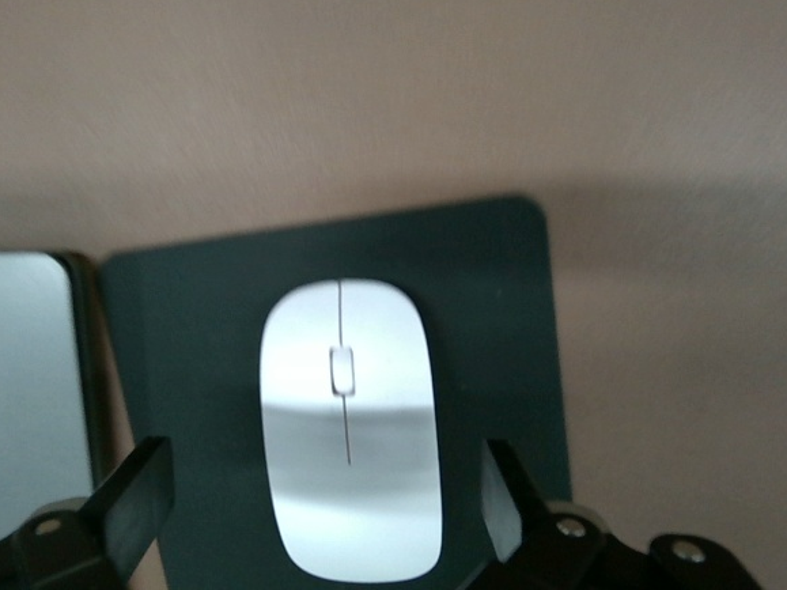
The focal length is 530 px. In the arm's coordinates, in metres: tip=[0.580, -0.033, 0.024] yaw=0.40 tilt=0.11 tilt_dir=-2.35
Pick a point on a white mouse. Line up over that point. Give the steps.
White mouse: at (350, 413)
Spot straight below the gripper: (331, 455)
Offset right in the picture: about 0.006 m
Offset up in the picture: about 0.015 m
Picture right, in the arm's axes = (cos(yaw), sin(yaw)) = (cos(0.40), sin(0.40)) = (0.921, 0.389)
Picture up, in the arm's axes = (-sin(yaw), cos(yaw)) = (-0.389, 0.921)
Move = offset right * picture right + offset up * picture up = 0.006 * (0.921, 0.389) + 0.015 * (-0.389, 0.921) = (0.000, 0.016) m
New position = tip + move = (0.580, -0.033) + (0.000, 0.016) = (0.580, -0.017) m
Distance to move = sqrt(0.000^2 + 0.016^2) = 0.016 m
Lined up to begin with (within 0.02 m)? 0.016 < 0.02, so yes
